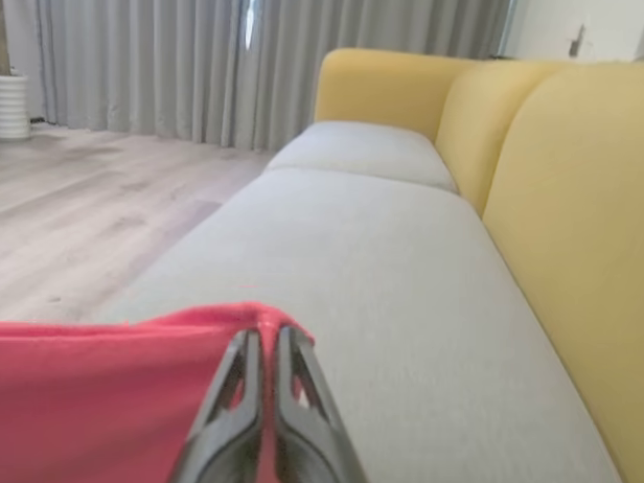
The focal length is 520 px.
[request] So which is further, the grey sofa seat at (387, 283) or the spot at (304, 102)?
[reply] the spot at (304, 102)
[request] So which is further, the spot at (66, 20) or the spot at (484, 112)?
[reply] the spot at (66, 20)
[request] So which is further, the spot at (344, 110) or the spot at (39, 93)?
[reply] the spot at (39, 93)
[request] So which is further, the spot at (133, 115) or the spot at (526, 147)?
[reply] the spot at (133, 115)
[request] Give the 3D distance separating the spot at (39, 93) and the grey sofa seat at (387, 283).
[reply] 11.9 feet
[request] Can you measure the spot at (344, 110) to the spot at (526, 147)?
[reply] 4.9 feet
